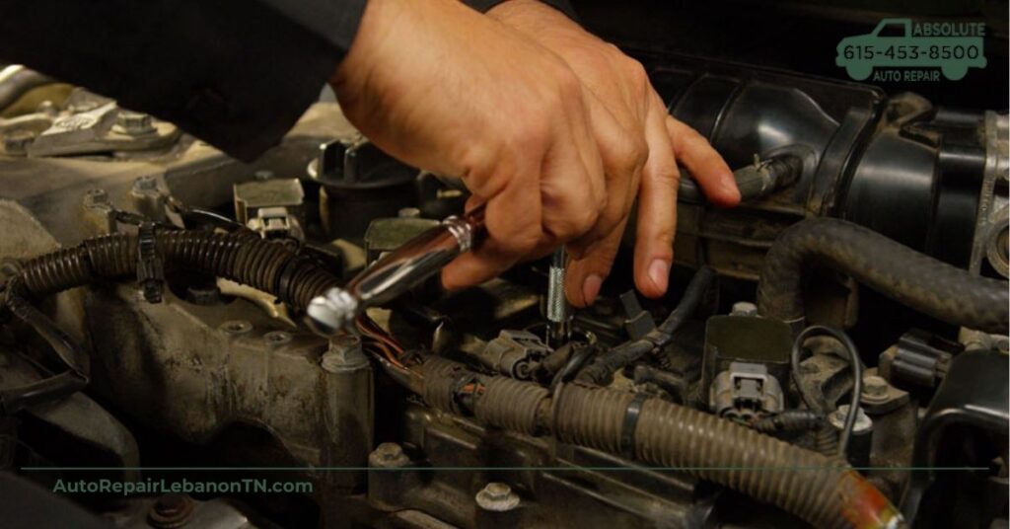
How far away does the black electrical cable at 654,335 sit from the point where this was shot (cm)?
Approx. 101.7 cm.

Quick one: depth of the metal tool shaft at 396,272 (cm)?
Approx. 89.2 cm.

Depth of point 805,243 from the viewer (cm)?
Approx. 98.9 cm.

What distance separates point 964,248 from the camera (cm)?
Approx. 102.9 cm.

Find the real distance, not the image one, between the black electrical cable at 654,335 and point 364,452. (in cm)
Approx. 17.5 cm.

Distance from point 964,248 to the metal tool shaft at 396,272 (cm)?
Approx. 33.7 cm.

